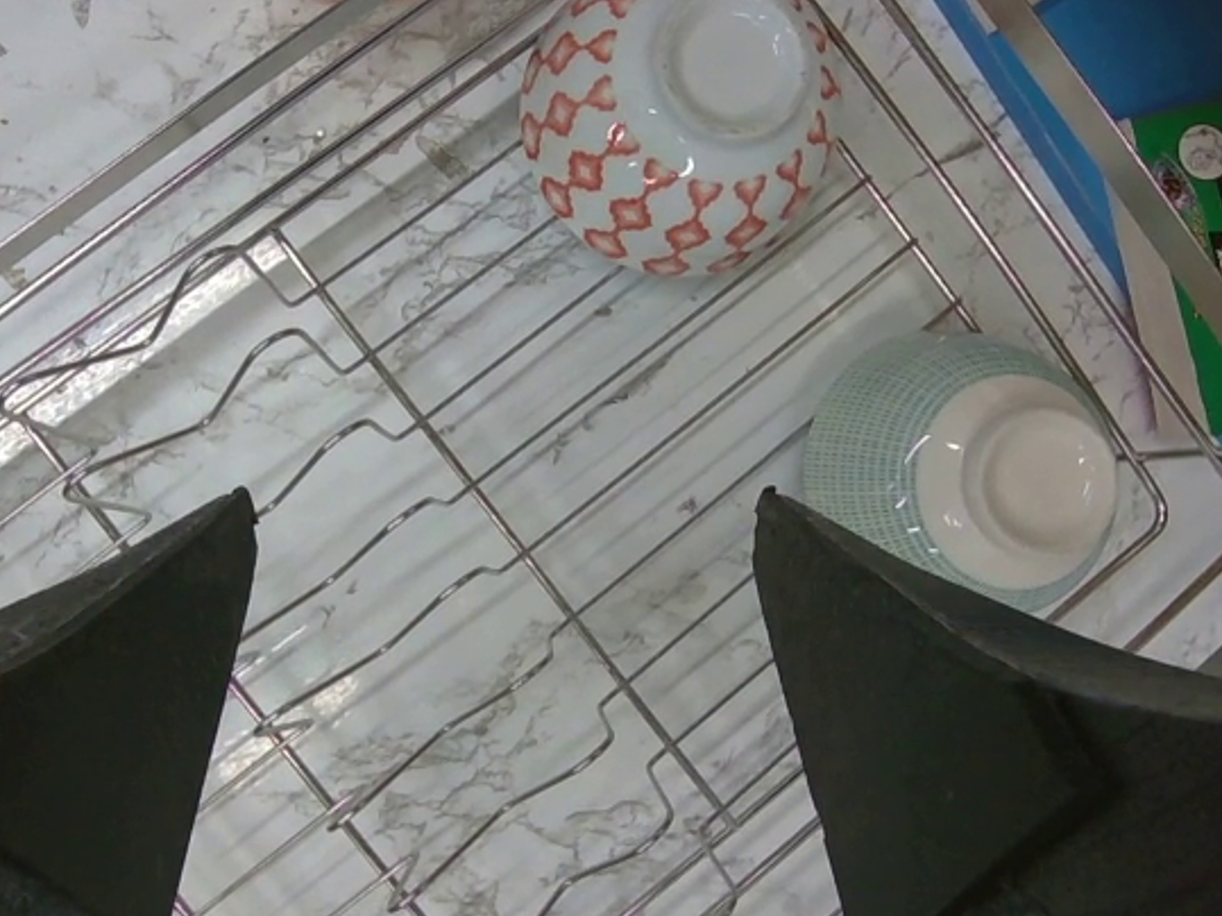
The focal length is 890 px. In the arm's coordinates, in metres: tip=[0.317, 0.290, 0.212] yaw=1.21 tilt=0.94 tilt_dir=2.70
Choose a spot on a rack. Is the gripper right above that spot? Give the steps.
Rack: at (384, 377)
Spot straight below the gripper: (449, 485)
Offset right in the picture ≈ -0.024 m
Offset up in the picture ≈ 0.039 m
Picture right, in the arm's axes = (cos(yaw), sin(yaw)) = (cos(1.21), sin(1.21)) = (0.353, 0.936)
Picture up, in the arm's axes = (-sin(yaw), cos(yaw)) = (-0.936, 0.353)
Move = offset right × picture right + offset up × picture up = -0.024 × (0.353, 0.936) + 0.039 × (-0.936, 0.353) = (-0.045, -0.009) m
Target = tip + move = (0.317, 0.290) + (-0.045, -0.009) = (0.272, 0.281) m
Length of the move = √((-0.045)² + (-0.009)²) = 0.046 m
Lined up (within 0.02 m)? 0.046 ≥ 0.02, so no
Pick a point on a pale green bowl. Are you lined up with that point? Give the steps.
Pale green bowl: at (962, 461)
Spot straight below the gripper: (449, 485)
Offset right in the picture ≈ 0.161 m
Offset up in the picture ≈ 0.009 m
Picture right, in the arm's axes = (cos(yaw), sin(yaw)) = (cos(1.21), sin(1.21)) = (0.353, 0.936)
Picture up, in the arm's axes = (-sin(yaw), cos(yaw)) = (-0.936, 0.353)
Move = offset right × picture right + offset up × picture up = 0.161 × (0.353, 0.936) + 0.009 × (-0.936, 0.353) = (0.048, 0.154) m
Target = tip + move = (0.317, 0.290) + (0.048, 0.154) = (0.365, 0.444) m
Length of the move = √(0.048² + 0.154²) = 0.161 m
Lined up (within 0.02 m)? 0.161 ≥ 0.02, so no
